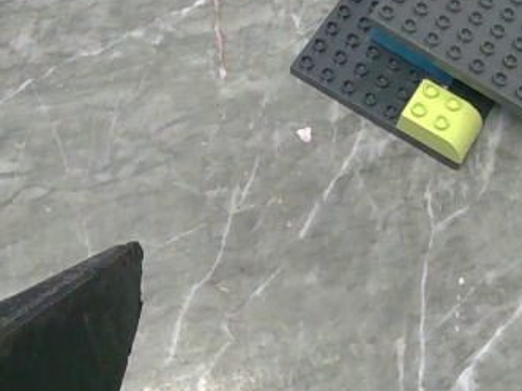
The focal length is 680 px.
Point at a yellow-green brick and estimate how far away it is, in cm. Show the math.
Pixel: (442, 120)
Opposite edges: (409, 102), (473, 139)
Span in pixels = √((473 − 409)² + (139 − 102)²) = 74 px
Actual span ≈ 4.7 cm
Distance = focal length × actual span ÷ span in pixels = 680 × 4.7 ÷ 74 = 43.2 cm
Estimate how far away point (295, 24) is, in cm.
46.9
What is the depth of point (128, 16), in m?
0.454
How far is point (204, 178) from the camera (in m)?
0.422
